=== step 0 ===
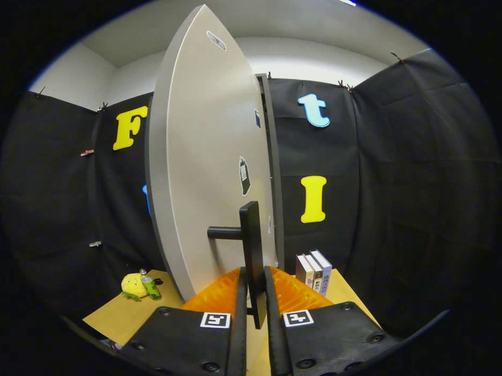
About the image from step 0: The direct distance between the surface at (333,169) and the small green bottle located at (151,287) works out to 107 centimeters.
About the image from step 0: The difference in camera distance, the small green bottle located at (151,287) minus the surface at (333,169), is -31 centimeters.
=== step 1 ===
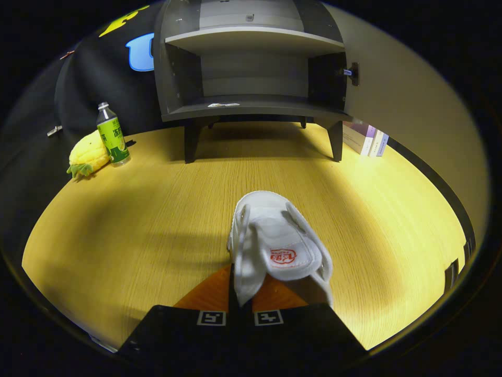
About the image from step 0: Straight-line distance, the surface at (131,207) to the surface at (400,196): 137 centimeters.
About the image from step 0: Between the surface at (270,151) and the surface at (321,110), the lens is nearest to the surface at (270,151).
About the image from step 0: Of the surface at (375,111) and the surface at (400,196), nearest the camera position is the surface at (400,196).
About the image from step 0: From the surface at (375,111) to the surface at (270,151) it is 79 centimeters.
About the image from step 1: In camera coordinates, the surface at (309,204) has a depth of 24 centimeters.
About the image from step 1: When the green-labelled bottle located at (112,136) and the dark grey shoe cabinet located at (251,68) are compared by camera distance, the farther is the dark grey shoe cabinet.
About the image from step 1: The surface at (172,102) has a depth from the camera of 27 centimeters.
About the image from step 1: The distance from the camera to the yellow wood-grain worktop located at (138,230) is 19 centimeters.
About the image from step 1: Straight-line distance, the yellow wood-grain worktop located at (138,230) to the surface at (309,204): 25 centimeters.
